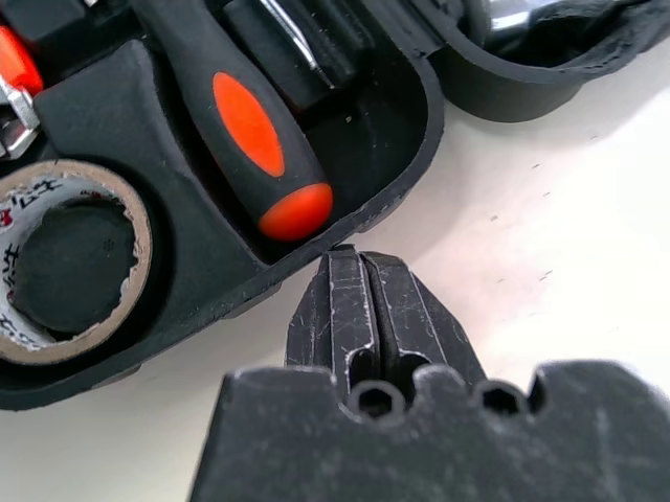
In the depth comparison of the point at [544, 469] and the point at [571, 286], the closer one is the point at [544, 469].
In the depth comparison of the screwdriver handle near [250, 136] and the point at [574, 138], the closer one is the screwdriver handle near [250, 136].
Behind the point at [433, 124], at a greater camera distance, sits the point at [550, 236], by 22 millimeters.
